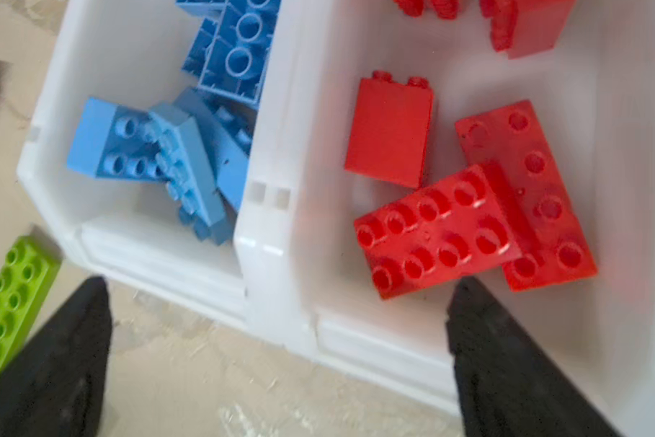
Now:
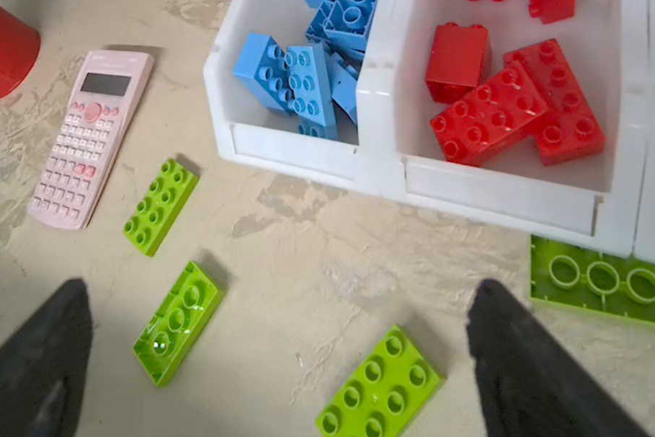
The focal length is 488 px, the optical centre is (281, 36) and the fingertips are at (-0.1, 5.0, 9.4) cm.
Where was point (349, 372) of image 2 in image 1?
out of view
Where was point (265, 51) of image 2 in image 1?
[112, 129]
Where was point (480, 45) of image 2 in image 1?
[424, 112]
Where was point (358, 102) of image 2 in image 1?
[240, 252]
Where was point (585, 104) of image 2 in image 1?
[571, 217]
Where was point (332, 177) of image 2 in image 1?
[219, 312]
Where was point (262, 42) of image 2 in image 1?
[107, 114]
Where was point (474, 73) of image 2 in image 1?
[415, 158]
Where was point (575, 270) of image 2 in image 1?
out of view
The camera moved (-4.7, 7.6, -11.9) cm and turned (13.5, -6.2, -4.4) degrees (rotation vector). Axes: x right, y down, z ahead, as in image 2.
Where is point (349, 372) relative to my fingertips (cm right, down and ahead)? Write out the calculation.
In image 1: out of view, so can't triangulate
Depth by eye ≈ 27.5 cm
Right of the camera ≈ 3.8 cm
Down from the camera ≈ 17.8 cm
From the fingertips = (right, down, depth) - fingertips = (3.8, 17.8, 27.5) - (-0.1, 5.0, 9.4) = (3.9, 12.8, 18.1) cm
Between the fingers? no
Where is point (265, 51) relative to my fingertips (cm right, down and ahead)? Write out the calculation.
In image 1: (112, 129)
Lens distortion: small
Without the rotation = (112, 129) rotated by (-13.5, 6.2, 4.4) degrees = (148, 239)
Shift in y = 239 - 51 = 188 px
Pixels from centre = 239 - 36 = 203 px
Depth = (focal length × move down - pixels from centre × move ahead) / shift = (488 × 7.6 - 203 × (-11.9)) / 188 = (3708.8 - (-2415.7)) / 188 = 6124.5 / 188 = 32.6 cm
Right of the camera = (x - centre x) × depth / focal length = (265 - 281) × 32.6 / 488 = -1.1 cm
Down from the camera = (y - centre y) × depth / focal length = (51 - 36) × 32.6 / 488 = 1.0 cm
From the fingertips = (right, down, depth) - fingertips = (-1.1, 1.0, 32.6) - (-0.1, 5.0, 9.4) = (-1.0, -4.0, 23.2) cm
Between the fingers? no
